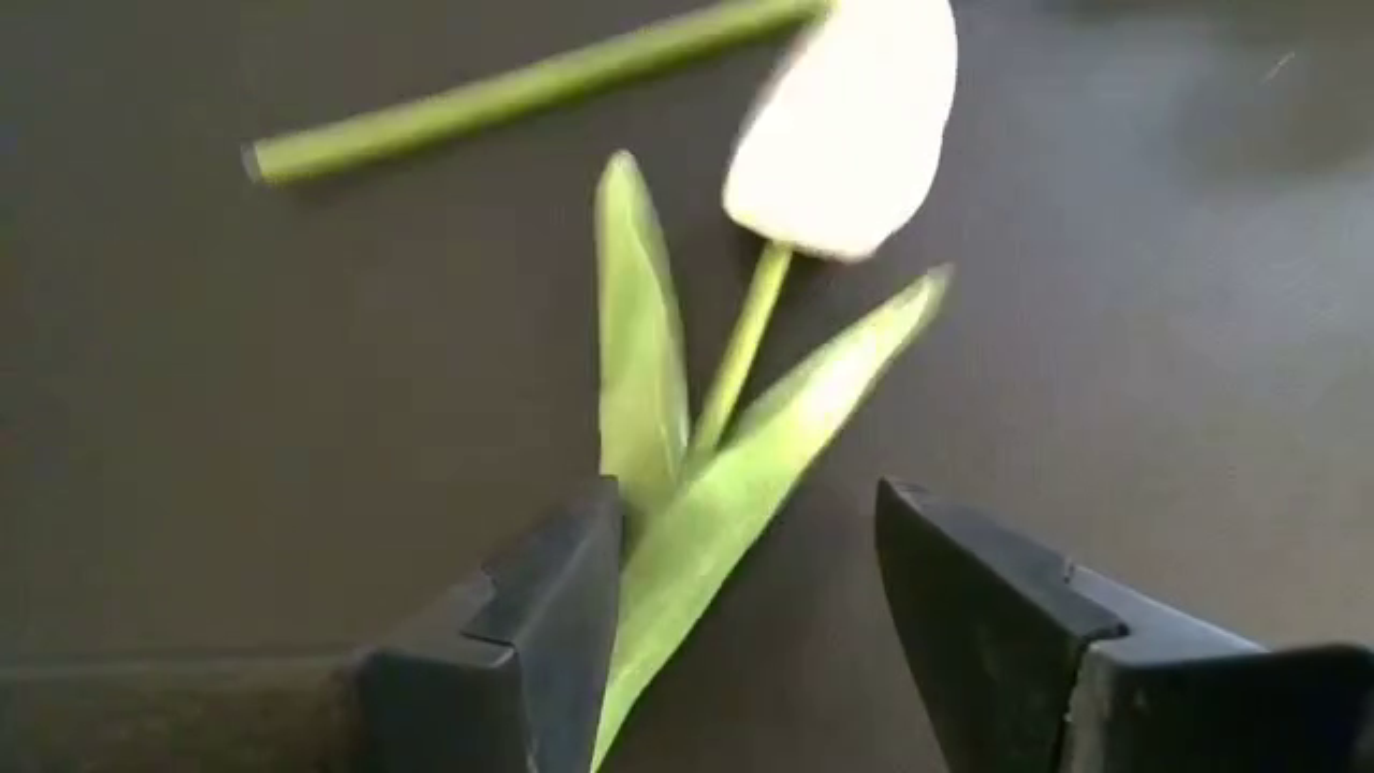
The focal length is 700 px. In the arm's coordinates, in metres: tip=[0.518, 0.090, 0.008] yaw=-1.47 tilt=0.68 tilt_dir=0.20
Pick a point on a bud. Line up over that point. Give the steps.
Bud: at (849, 117)
Spot straight below the gripper: (766, 514)
Offset right in the image: about 0.015 m
Offset up in the image: about 0.061 m
Image right, in the arm's axes = (cos(yaw), sin(yaw)) = (cos(-1.47), sin(-1.47)) = (0.101, -0.995)
Image up, in the arm's axes = (-sin(yaw), cos(yaw)) = (0.995, 0.101)
Move = offset right * image right + offset up * image up = 0.015 * (0.101, -0.995) + 0.061 * (0.995, 0.101) = (0.062, -0.009) m
New position = tip + move = (0.518, 0.090) + (0.062, -0.009) = (0.580, 0.081) m
Distance to move = sqrt(0.062^2 + (-0.009)^2) = 0.063 m
Lined up already (within 0.02 m)? 0.063 >= 0.02, so no
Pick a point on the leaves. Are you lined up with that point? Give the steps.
Leaves: at (720, 505)
Spot straight below the gripper: (766, 514)
Offset right in the image: about -0.008 m
Offset up in the image: about 0.002 m
Image right, in the arm's axes = (cos(yaw), sin(yaw)) = (cos(-1.47), sin(-1.47)) = (0.101, -0.995)
Image up, in the arm's axes = (-sin(yaw), cos(yaw)) = (0.995, 0.101)
Move = offset right * image right + offset up * image up = -0.008 * (0.101, -0.995) + 0.002 * (0.995, 0.101) = (0.001, 0.008) m
New position = tip + move = (0.518, 0.090) + (0.001, 0.008) = (0.519, 0.098) m
Distance to move = sqrt(0.001^2 + 0.008^2) = 0.008 m
Lined up (within 0.02 m)? 0.008 < 0.02, so yes
